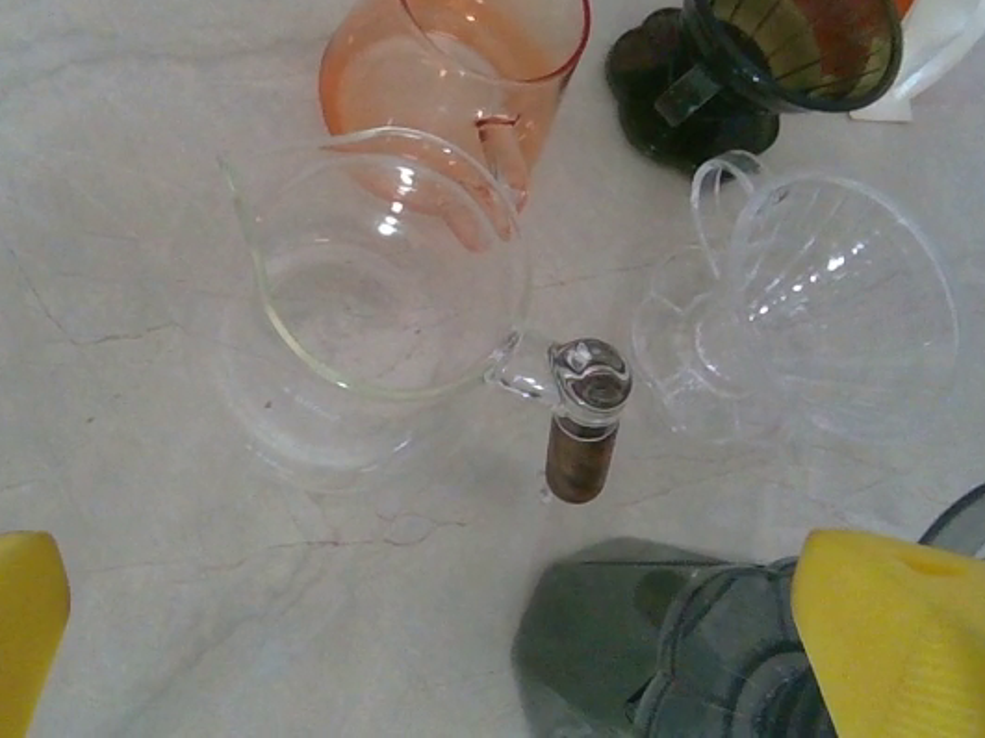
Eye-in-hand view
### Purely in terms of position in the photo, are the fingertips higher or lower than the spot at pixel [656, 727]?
higher

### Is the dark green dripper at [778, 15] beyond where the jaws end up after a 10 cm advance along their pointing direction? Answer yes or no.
yes

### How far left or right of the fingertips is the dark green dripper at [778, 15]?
right by 17.0 cm

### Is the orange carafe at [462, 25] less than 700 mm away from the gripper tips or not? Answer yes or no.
yes

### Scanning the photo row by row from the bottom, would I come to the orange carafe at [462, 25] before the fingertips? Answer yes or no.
no

